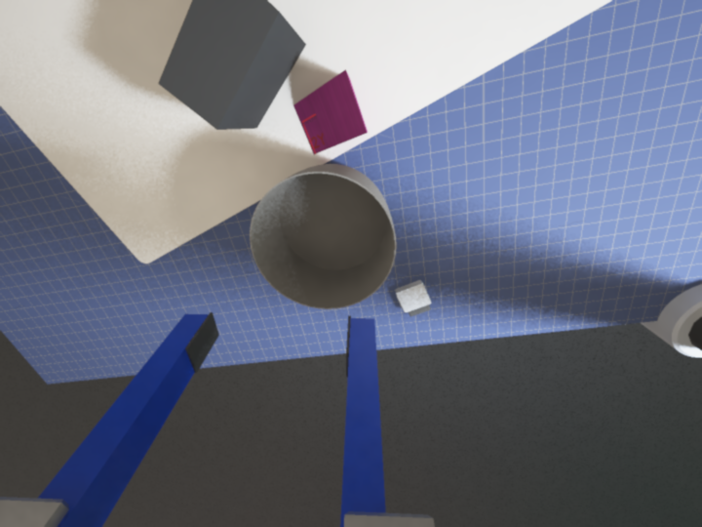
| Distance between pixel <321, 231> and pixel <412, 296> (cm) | 13 |
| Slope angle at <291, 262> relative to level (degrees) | 86 |
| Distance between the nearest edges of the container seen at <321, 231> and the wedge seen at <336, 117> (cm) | 1 |
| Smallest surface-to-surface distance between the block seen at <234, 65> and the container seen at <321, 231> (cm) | 5 |
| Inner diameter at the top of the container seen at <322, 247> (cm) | 12 |
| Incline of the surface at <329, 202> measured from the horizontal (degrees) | 0 |
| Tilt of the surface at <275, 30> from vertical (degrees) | 1 |
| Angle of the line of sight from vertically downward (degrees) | 26 |
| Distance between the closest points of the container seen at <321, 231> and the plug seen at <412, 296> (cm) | 5 |
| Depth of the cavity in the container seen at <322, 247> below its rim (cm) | 7 |
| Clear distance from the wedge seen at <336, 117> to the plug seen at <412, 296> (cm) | 17 |
